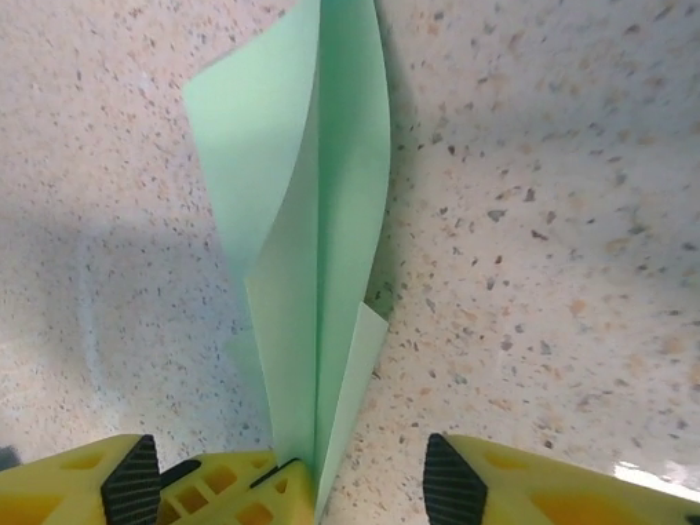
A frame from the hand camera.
Determine whether the paper near 317,240 is within 50 millimetres of the end-effector fingertips. (Y/N)
N
